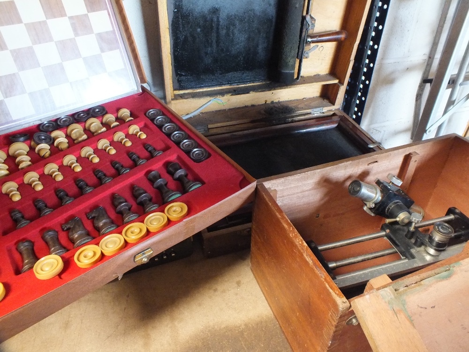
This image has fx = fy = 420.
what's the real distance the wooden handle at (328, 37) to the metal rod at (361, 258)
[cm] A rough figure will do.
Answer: 46
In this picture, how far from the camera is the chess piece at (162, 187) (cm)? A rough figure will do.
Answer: 61
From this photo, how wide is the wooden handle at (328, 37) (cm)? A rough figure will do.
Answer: 2
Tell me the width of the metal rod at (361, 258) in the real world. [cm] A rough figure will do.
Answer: 1
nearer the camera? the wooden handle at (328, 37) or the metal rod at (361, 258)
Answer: metal rod
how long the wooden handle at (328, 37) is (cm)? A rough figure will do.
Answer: 8
